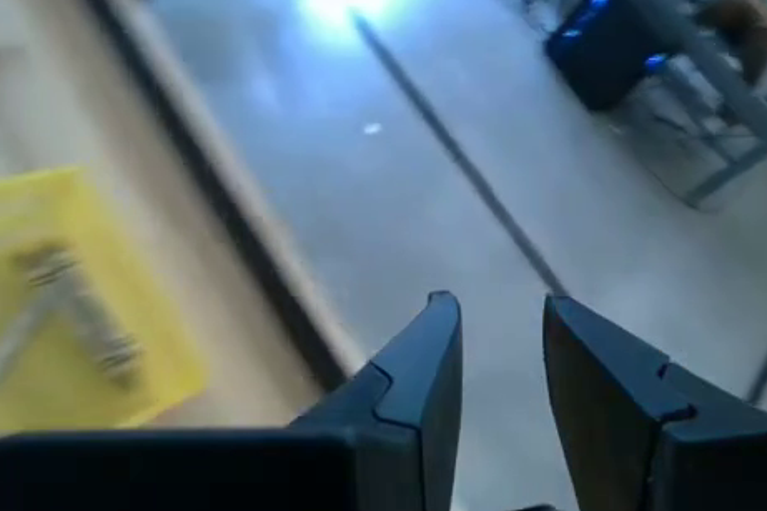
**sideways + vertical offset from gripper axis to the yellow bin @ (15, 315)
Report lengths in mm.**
Left: 260 mm, then down: 98 mm

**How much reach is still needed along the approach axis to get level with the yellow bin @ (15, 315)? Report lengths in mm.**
166 mm

